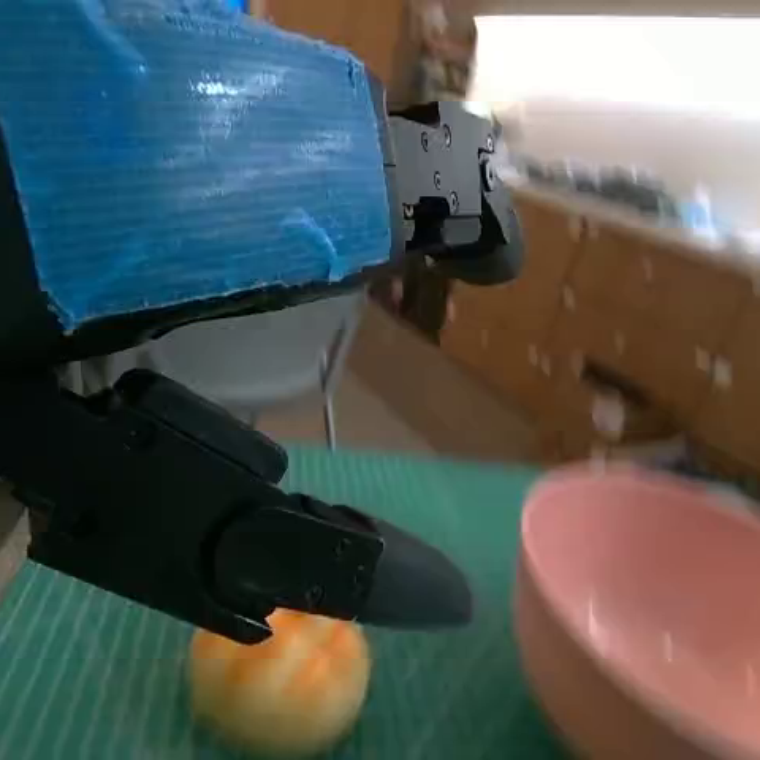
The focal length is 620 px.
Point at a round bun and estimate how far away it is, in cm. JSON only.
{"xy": [279, 686], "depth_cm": 24.2}
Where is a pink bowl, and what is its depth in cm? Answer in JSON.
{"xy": [703, 608], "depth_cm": 36.1}
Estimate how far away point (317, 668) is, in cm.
24.9
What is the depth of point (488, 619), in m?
0.355
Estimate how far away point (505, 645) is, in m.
0.340
